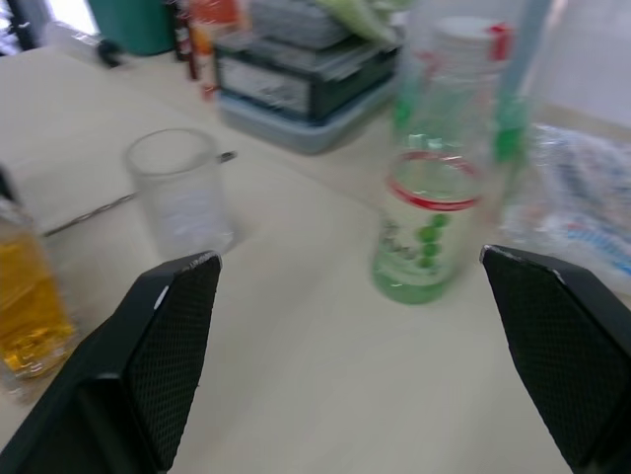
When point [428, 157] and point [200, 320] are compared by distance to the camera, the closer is point [200, 320].
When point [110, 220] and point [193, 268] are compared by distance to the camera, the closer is point [193, 268].
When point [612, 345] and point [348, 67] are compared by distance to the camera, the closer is point [612, 345].
